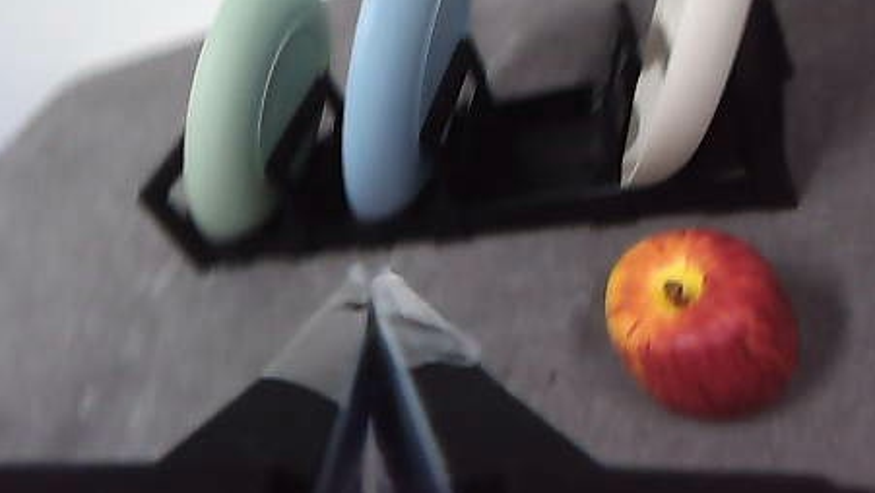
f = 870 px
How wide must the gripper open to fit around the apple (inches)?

2.5

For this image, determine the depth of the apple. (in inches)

13.0

